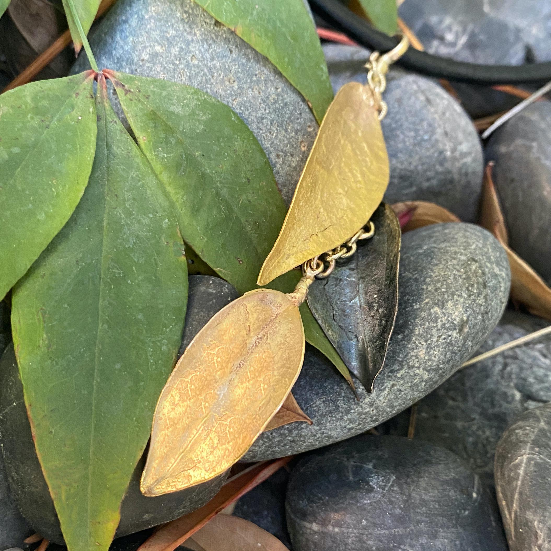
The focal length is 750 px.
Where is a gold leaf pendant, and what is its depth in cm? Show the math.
Pixel: (270, 319)
Edge pixels: (170, 491), (405, 38)
Size in the image = sqrt((405 - 170)**2 + (491 - 38)**2) = 510 px
Real size ~ 6.6 cm
Distance = focal length * real size / size in the image = 750 * 6.6 / 510 = 9.7 cm
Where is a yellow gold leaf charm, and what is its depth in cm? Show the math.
Pixel: (225, 389)
Edge pixels: (152, 494), (306, 283)
Size in the image = sqrt((306 - 152)**2 + (494 - 283)**2) = 261 px
Real size ~ 3.3 cm
Distance = focal length * real size / size in the image = 750 * 3.3 / 261 = 9.5 cm
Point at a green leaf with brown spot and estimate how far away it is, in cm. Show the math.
Pixel: (213, 183)
Edge pixels: (145, 77), (347, 380)
Size in the image = sqrt((347 - 145)**2 + (380 - 77)**2) = 364 px
Real size ~ 5.0 cm
Distance = focal length * real size / size in the image = 750 * 5.0 / 364 = 10.3 cm
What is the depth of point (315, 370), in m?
0.112
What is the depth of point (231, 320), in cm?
9.7
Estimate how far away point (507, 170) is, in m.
0.153
